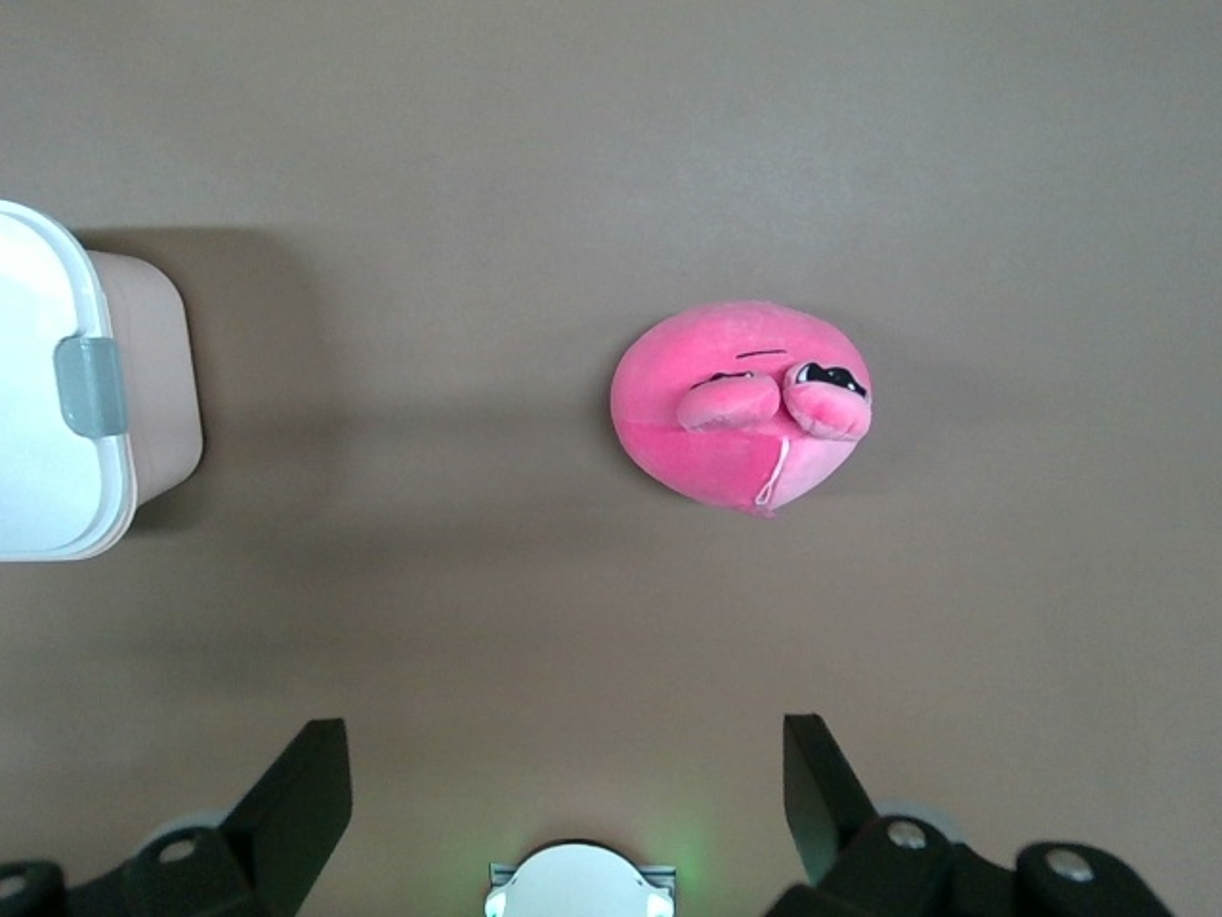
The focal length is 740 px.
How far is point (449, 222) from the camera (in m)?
0.596
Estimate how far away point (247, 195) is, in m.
0.598
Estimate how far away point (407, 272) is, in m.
0.607
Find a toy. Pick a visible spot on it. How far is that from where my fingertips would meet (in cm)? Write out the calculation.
Where the fingertips would meet: pixel (567, 730), depth ≈ 16.4 cm
Toy: pixel (739, 400), depth ≈ 42.7 cm
Ahead = object depth − fingertip depth = 42.7 − 16.4 = 26.3 cm
Right of the fingertips ≈ 8.2 cm
Down from the fingertips ≈ -9.5 cm
Distance = √(ahead² + right² + down²) = √(26.3² + 8.2² + (-9.5)²) = 29.1 cm
